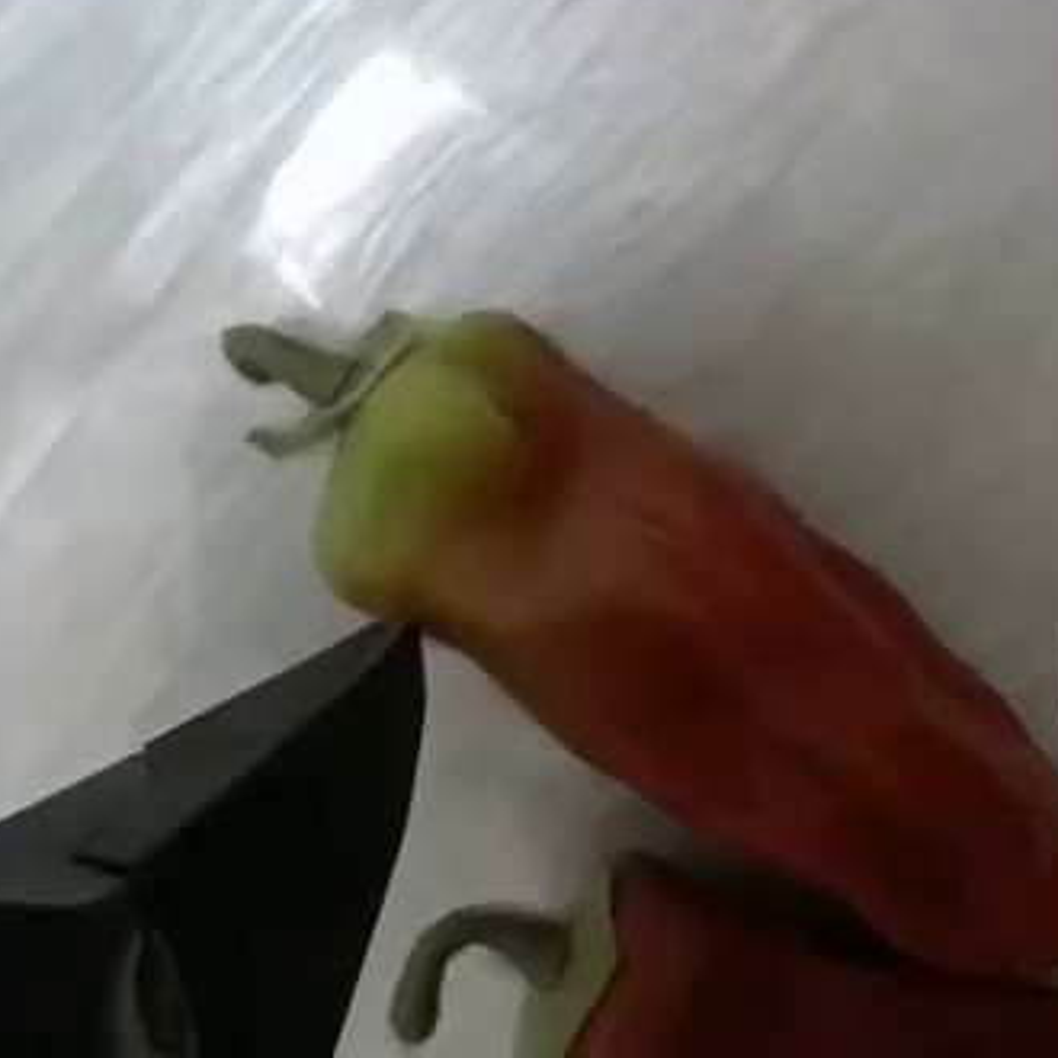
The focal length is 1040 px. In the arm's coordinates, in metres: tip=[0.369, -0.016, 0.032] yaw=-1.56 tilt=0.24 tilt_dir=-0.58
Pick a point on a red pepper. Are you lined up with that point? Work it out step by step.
Red pepper: pixel (537, 527)
Spot straight below the gripper: (740, 660)
Gap right in the picture ≈ -0.022 m
Gap up in the picture ≈ 0.015 m
Picture right, in the arm's axes = (cos(yaw), sin(yaw)) = (cos(-1.56), sin(-1.56)) = (0.011, -1.000)
Picture up, in the arm's axes = (-sin(yaw), cos(yaw)) = (1.000, 0.011)
Move = gap right · picture right + gap up · picture up = -0.022 · (0.011, -1.000) + 0.015 · (1.000, 0.011) = (0.015, 0.022) m
Target = tip + move = (0.369, -0.016) + (0.015, 0.022) = (0.384, 0.006) m
Distance to move = √(0.015² + 0.022²) = 0.027 m
Lined up (within 0.02 m)? 0.027 ≥ 0.02, so no
